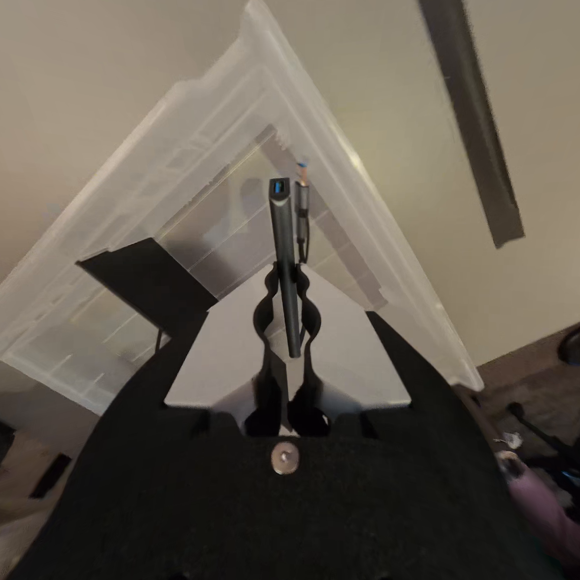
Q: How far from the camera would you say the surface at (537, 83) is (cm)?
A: 16.6 cm.
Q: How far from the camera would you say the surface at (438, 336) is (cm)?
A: 14.9 cm.
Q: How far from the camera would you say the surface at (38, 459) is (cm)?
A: 38.0 cm.
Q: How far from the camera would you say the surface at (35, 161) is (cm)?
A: 17.9 cm.
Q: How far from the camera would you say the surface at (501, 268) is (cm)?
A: 22.7 cm.
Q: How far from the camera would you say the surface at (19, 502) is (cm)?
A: 31.2 cm.
